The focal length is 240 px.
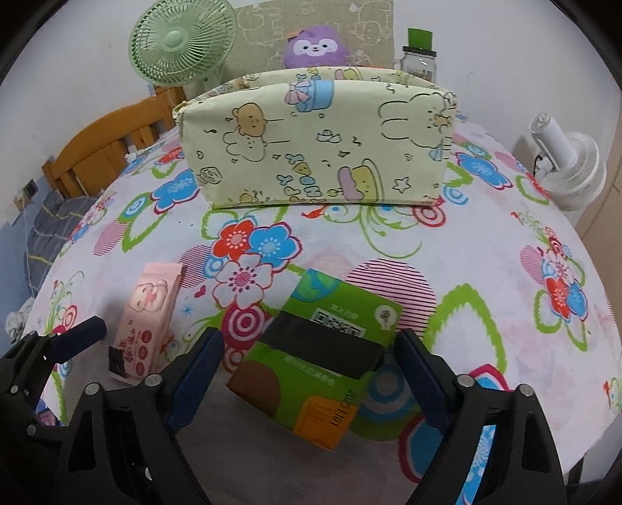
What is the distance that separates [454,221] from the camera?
6.60 inches

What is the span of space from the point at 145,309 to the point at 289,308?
10.3 cm

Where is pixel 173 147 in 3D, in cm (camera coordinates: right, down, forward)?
(-25.0, -22.0, 35.1)

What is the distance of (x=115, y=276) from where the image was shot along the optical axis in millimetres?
167

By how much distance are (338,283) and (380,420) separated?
71 millimetres

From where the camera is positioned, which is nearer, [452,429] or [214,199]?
[452,429]

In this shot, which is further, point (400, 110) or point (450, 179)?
point (450, 179)

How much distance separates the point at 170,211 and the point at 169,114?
524mm

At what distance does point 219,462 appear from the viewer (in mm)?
83

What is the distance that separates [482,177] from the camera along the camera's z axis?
8.26 inches

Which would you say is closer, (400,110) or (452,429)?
(452,429)

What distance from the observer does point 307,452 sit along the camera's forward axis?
3.42 inches

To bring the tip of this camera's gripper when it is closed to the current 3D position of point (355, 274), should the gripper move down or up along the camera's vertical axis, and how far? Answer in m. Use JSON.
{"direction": "up", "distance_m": 0.031}

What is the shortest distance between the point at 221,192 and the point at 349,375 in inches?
6.42

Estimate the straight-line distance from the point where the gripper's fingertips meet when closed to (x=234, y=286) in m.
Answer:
0.058

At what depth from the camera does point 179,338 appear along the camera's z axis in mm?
128

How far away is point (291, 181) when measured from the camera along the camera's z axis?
0.168 m

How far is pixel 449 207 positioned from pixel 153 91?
78.1cm

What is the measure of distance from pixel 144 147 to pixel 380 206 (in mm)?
789

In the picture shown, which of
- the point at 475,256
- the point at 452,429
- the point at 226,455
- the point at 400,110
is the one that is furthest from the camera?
the point at 475,256

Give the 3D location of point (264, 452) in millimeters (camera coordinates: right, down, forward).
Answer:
(-22, 89, 88)

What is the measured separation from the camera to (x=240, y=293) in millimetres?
145

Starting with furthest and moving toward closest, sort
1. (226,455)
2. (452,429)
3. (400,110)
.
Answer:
(400,110) → (226,455) → (452,429)

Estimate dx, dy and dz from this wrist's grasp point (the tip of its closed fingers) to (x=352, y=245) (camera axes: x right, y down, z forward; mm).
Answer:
(28, -50, 31)

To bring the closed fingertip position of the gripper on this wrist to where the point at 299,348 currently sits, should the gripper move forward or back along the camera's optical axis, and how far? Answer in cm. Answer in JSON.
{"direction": "back", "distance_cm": 3.4}

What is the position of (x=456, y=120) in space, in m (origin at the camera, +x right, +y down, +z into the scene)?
(0.294, -0.292, 0.345)

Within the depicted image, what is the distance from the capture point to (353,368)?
0.088 meters
